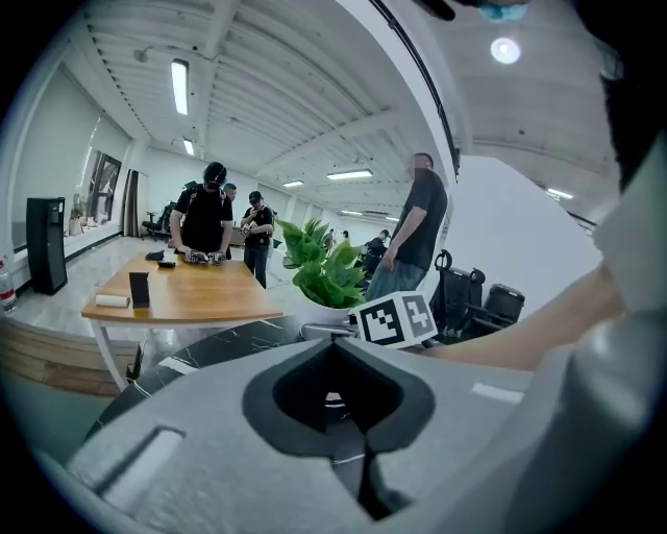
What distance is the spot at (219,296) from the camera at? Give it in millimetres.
~777 mm
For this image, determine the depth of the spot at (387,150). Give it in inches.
~85.4 in
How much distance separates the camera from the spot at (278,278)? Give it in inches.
~135.6 in
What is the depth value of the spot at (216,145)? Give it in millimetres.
~2823 mm
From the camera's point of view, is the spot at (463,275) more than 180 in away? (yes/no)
no
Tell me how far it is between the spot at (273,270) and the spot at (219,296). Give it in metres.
~2.981 m
